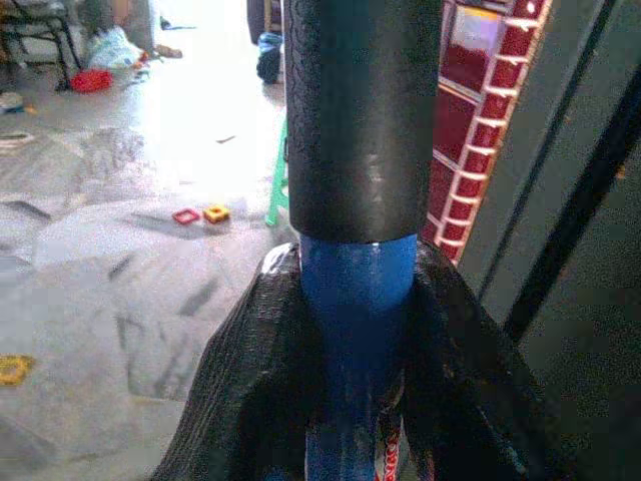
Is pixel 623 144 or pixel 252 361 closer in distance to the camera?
pixel 252 361

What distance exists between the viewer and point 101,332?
0.966 m

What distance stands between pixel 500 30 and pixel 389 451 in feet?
0.772

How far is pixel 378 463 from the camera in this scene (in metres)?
0.089

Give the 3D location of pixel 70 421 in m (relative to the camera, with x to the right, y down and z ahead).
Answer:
(-0.487, 0.363, 0.801)

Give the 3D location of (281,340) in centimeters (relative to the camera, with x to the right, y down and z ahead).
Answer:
(-0.6, 1.6, 6.4)

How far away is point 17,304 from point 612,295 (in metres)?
1.206

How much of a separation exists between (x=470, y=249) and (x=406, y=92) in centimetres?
29.4

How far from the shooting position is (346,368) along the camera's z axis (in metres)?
0.073

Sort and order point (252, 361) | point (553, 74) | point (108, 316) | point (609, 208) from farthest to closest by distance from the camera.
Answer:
point (108, 316), point (609, 208), point (553, 74), point (252, 361)

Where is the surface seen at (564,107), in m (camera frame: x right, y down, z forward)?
(0.153, -0.080, 0.256)

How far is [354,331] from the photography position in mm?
69

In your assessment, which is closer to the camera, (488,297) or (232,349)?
(232,349)

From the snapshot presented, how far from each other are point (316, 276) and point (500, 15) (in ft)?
0.768

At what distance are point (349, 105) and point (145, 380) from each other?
95.8 centimetres

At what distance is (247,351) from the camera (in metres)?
0.063

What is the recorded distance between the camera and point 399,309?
0.230 ft

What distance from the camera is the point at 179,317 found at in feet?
3.338

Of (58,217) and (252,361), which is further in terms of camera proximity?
(58,217)

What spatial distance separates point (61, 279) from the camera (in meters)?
1.094

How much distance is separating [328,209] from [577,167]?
0.294 m

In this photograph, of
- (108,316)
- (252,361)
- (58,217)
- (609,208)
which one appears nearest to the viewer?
(252,361)

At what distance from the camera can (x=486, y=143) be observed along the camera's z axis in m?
0.264
